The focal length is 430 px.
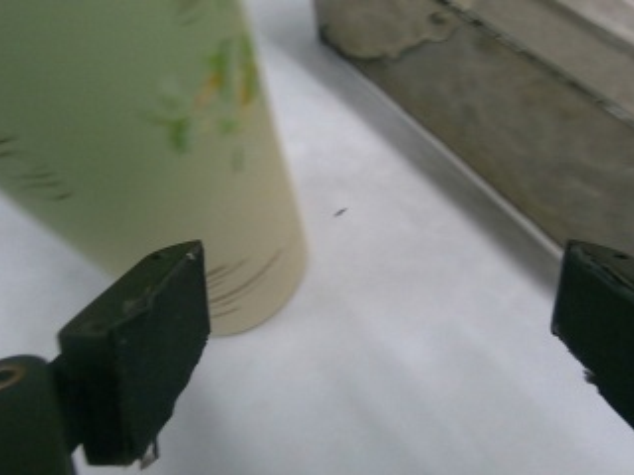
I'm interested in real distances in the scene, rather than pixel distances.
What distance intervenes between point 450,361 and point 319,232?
0.085 m

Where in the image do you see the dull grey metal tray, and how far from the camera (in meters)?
(559,149), 0.157 meters

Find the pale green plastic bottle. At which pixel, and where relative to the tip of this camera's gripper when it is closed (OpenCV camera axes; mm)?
[111,127], offset (-57, -28, -24)

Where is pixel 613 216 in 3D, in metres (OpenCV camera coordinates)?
(0.110, -0.008, 0.152)

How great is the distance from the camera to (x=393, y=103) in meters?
0.247

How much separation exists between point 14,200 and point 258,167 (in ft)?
0.196

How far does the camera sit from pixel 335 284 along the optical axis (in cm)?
20.0

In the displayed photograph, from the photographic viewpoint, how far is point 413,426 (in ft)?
0.546

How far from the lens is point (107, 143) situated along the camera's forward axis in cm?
9.0

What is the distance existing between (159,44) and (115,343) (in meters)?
0.054

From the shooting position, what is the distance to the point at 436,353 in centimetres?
17.9

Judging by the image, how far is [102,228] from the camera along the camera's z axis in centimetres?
11.2

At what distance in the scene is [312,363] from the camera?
0.184m

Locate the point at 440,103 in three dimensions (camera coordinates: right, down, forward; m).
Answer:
(0.061, -0.066, 0.207)

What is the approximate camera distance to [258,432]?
173mm

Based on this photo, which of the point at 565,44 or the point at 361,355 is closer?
the point at 361,355

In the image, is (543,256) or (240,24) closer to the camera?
(240,24)

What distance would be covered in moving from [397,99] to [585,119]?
11.8cm

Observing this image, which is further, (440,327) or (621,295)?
(440,327)
